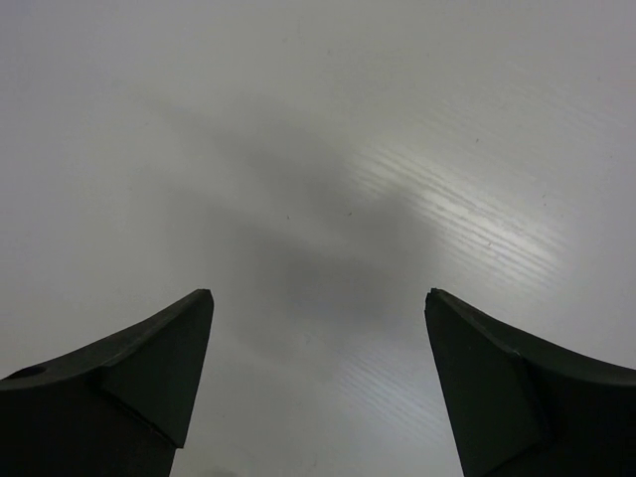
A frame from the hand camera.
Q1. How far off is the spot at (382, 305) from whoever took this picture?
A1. 25.4 cm

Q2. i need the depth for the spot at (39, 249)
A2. 29.6 cm

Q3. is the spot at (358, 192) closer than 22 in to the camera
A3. yes

